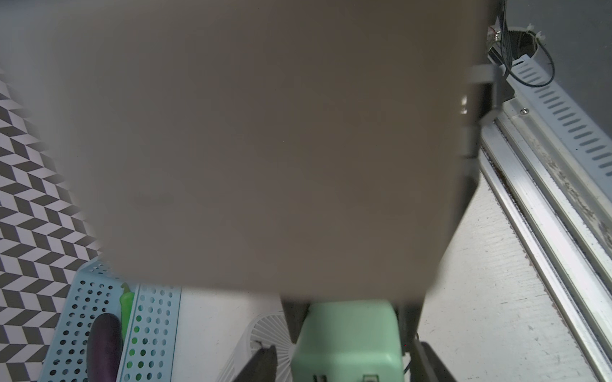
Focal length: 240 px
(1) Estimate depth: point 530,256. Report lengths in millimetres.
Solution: I'd estimate 242 mm.
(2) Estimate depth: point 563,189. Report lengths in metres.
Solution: Close to 0.253 m.
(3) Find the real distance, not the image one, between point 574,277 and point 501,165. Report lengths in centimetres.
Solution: That's roughly 13.2 cm.
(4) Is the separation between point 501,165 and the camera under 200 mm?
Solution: no
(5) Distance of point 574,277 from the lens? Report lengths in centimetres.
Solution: That's 21.9 cm.
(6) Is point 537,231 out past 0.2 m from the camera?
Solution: yes
